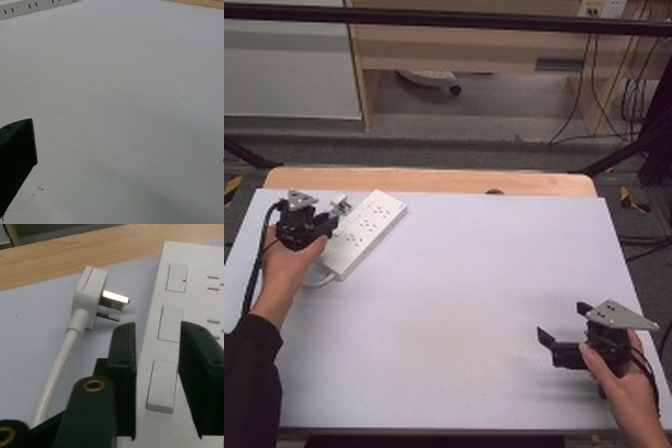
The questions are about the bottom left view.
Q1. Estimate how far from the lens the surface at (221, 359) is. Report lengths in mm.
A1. About 75 mm from the camera.

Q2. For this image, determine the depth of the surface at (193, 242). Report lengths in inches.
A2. Roughly 11.6 in.

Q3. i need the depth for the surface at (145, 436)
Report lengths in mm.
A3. Roughly 124 mm.

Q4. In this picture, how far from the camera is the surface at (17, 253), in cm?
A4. It's about 29.7 cm away.

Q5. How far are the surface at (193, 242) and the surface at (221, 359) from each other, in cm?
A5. Around 25.7 cm, point to point.

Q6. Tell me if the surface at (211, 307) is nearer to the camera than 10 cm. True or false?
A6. False

